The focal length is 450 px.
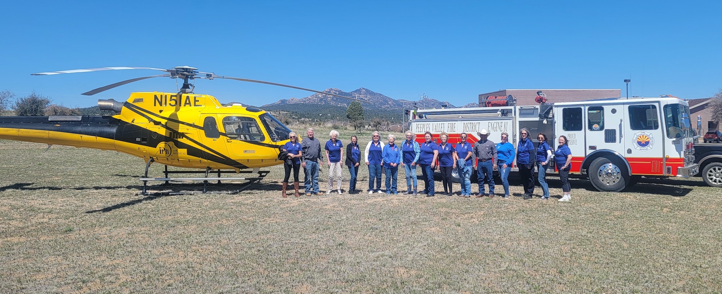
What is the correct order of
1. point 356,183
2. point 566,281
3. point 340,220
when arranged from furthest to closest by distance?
point 356,183 → point 340,220 → point 566,281

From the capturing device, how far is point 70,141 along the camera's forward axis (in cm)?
1086

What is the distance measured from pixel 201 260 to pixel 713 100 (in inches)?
1928

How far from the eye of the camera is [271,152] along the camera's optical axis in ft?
34.0

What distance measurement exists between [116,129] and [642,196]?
1200 centimetres

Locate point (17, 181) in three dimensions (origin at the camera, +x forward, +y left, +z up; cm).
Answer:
(1224, 943, -94)

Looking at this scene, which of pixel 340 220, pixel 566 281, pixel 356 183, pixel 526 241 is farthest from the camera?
pixel 356 183

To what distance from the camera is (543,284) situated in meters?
4.47

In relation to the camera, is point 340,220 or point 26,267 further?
point 340,220

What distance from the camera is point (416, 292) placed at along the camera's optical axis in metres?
4.33

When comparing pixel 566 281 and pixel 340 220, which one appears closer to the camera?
pixel 566 281

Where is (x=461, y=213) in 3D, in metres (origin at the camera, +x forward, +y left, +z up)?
(7.93, -1.79, -1.19)

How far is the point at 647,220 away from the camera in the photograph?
7223 mm

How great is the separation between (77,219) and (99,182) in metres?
5.21

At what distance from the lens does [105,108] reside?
1071 centimetres

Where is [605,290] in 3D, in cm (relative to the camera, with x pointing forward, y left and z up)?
(432, -236, -139)

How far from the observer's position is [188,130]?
10.3 metres

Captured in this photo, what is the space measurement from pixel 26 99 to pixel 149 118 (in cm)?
4642

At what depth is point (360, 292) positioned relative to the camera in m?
4.35

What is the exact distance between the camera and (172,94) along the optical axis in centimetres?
1056

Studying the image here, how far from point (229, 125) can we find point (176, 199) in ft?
6.50

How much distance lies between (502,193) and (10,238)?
916 centimetres

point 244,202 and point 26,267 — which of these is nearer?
point 26,267
